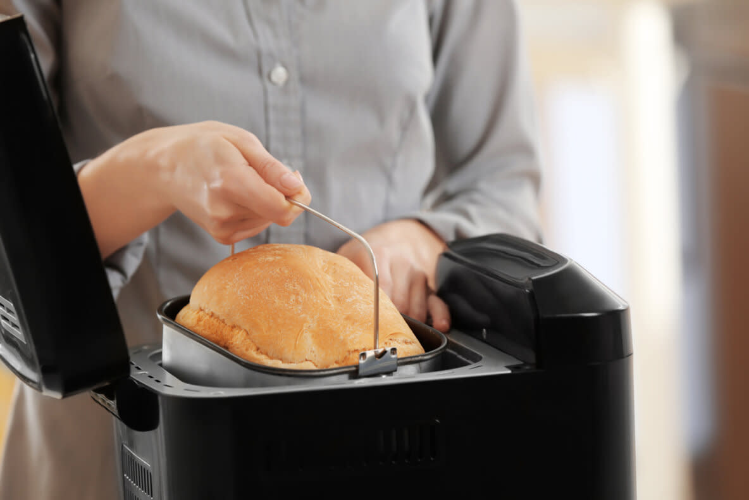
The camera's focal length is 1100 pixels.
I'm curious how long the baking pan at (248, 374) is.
About 18.0 centimetres

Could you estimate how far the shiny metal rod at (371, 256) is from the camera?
About 72.1 centimetres

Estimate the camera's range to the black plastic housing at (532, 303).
About 72.8 centimetres

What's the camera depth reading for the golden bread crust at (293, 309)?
About 72.4 centimetres

